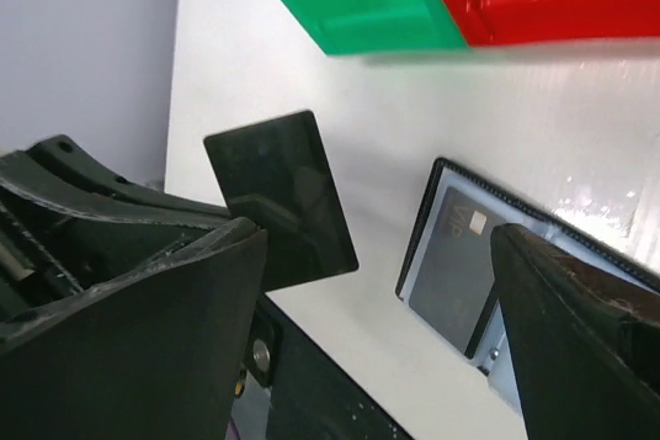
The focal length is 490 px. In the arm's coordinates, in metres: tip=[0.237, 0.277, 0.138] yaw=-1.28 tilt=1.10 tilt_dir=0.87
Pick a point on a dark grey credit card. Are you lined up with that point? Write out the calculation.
Dark grey credit card: pixel (452, 290)
Spot straight below the gripper: (572, 204)
Gap right in the picture ~ -0.066 m
Gap up in the picture ~ -0.054 m
Picture right, in the arm's axes = (cos(yaw), sin(yaw)) = (cos(-1.28), sin(-1.28)) = (0.287, -0.958)
Picture up, in the arm's axes = (-sin(yaw), cos(yaw)) = (0.958, 0.287)
Move = gap right * picture right + gap up * picture up = -0.066 * (0.287, -0.958) + (-0.054) * (0.958, 0.287) = (-0.071, 0.048) m
Target = tip + move = (0.237, 0.277) + (-0.071, 0.048) = (0.166, 0.325) m
Distance to move = sqrt((-0.071)**2 + 0.048**2) = 0.086 m
Lined up (within 0.02 m)? 0.086 >= 0.02, so no
